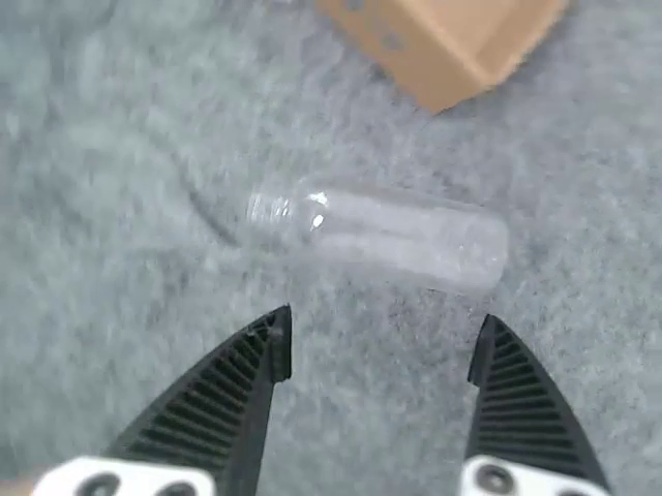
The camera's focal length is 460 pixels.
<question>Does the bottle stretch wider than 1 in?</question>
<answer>yes</answer>
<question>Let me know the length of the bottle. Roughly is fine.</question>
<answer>6 in</answer>
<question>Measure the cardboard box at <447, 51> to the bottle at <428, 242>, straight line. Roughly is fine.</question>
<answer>4 in</answer>
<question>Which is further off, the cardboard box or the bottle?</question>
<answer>the bottle</answer>
